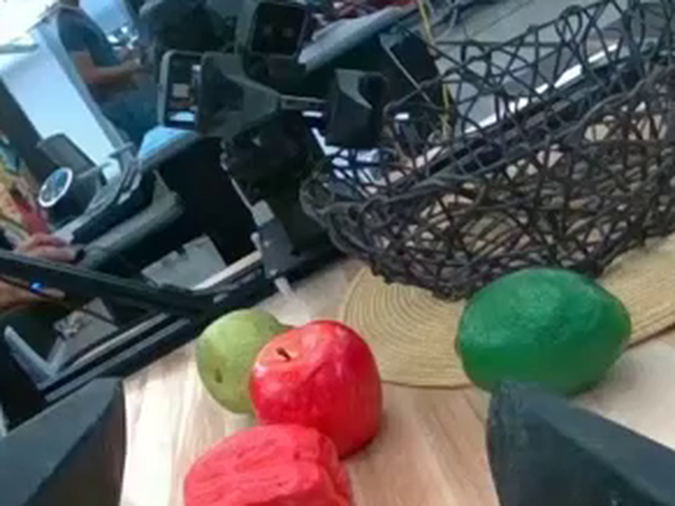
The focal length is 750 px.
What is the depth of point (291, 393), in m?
0.403
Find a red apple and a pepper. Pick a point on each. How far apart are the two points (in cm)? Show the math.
Red apple: pixel (316, 381), depth ≈ 40.2 cm
Pepper: pixel (265, 488), depth ≈ 34.8 cm
Offset across the image ≈ 5.1 cm
Depth offset = 40.2 − 34.8 = 5.4 cm
Total distance = √(offset across the image² + depth offset²) = √(5.1² + 5.4²) = 7.4 cm
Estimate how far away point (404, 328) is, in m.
0.497
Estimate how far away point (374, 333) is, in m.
0.512
